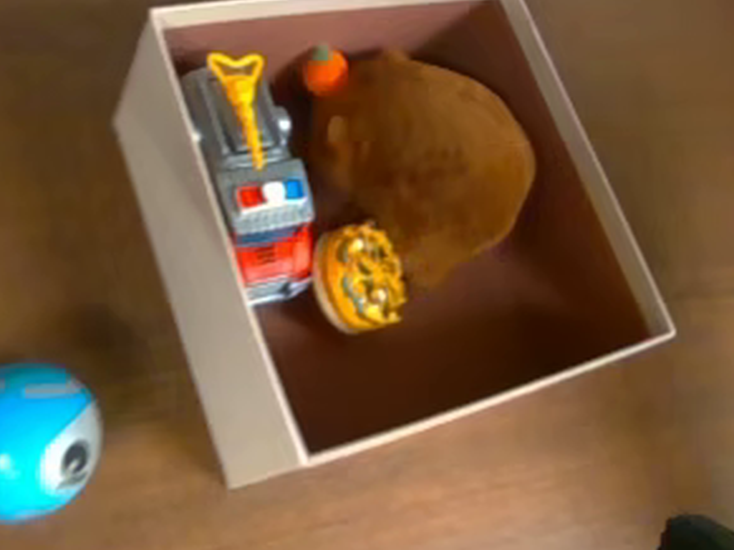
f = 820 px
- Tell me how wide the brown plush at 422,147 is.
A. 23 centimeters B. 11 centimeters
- B
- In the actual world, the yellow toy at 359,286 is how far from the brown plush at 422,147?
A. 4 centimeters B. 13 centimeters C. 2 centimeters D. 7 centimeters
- D
